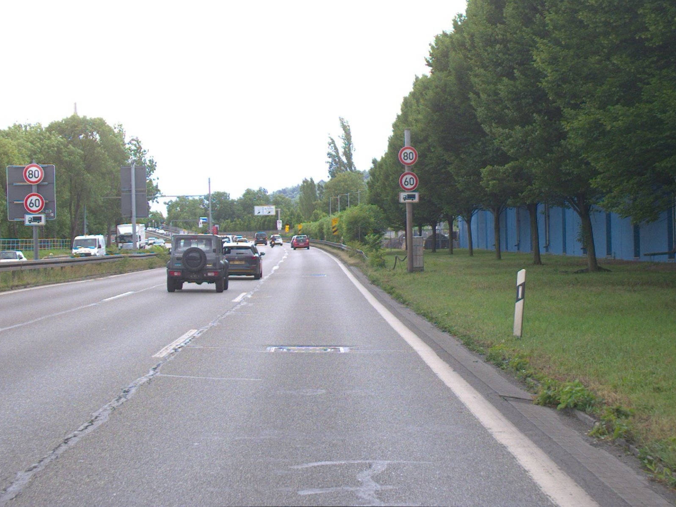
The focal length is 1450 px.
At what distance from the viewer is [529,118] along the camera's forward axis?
36184 mm

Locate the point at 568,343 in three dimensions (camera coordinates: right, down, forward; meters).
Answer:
(3.16, 1.22, 19.89)

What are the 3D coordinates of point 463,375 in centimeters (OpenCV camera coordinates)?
(144, 139, 1659)

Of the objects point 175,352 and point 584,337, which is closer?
point 175,352

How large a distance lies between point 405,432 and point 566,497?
9.40 feet

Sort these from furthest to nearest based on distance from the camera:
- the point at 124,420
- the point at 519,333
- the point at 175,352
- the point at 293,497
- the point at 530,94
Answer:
the point at 530,94 → the point at 519,333 → the point at 175,352 → the point at 124,420 → the point at 293,497

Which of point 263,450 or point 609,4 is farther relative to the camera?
point 609,4

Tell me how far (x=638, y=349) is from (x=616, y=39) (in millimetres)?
8327

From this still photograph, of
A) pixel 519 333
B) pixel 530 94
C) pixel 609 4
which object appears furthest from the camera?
pixel 530 94

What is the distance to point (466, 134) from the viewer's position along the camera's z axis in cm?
4958

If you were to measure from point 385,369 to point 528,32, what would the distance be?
1983cm

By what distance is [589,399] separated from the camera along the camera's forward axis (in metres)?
12.9

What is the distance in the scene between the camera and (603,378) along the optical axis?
15.1 meters

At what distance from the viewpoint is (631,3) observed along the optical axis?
79.2ft

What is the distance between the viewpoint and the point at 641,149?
23.6 m

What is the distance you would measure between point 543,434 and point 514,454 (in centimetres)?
127

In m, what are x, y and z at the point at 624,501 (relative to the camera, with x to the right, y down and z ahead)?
(1.71, 1.47, 8.66)

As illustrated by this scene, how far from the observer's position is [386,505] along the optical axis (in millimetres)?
8376

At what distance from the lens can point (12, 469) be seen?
9.57 meters

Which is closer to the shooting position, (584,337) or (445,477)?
(445,477)

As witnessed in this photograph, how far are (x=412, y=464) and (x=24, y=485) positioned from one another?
2.64 m

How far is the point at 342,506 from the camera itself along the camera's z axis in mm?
8328

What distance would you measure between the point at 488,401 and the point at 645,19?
546 inches
